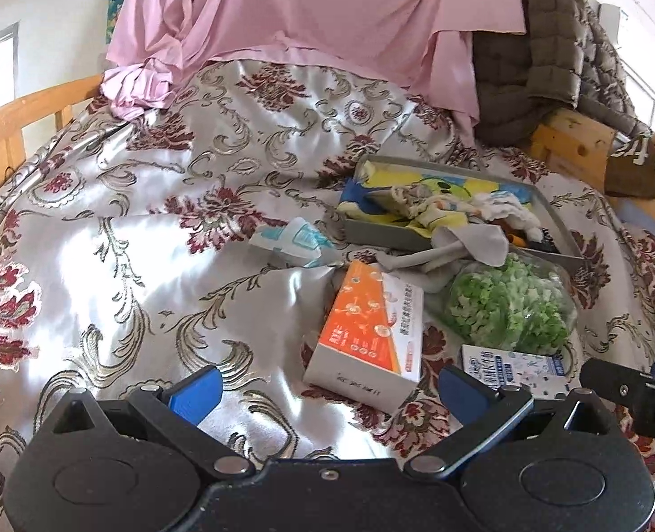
### Camera distance of the floral bedspread @ 157,257? Answer in cm.
27.8

### Where along the depth axis is pixel 228,454, counting from the camera? Answer in cm.
6.0

### Is pixel 445,355 out past 10 centimetres from the camera? Answer yes or no.
yes

### Can you tell if pixel 170,163 is closer to the camera than pixel 519,35? Answer yes or no.
yes

### Could you estimate how far pixel 476,125 is from the camera? Answer in cm.
77.2

### What distance separates pixel 418,63 from the camera? Answer in cm.
87.0

### What's the depth to pixel 549,110? Answer in cm.
65.2

